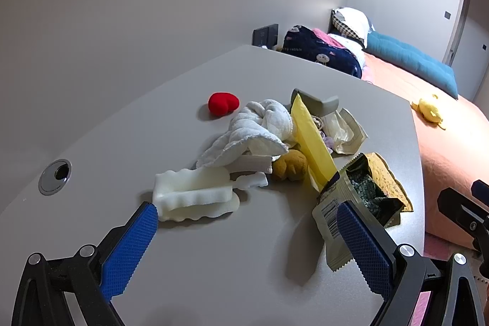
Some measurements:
What's the red heart-shaped plush at (222, 104)'s width?
Around 4.8 cm
Tell me how far into the scene the red heart-shaped plush at (222, 104) sits, measured from the camera.
Around 31.5 cm
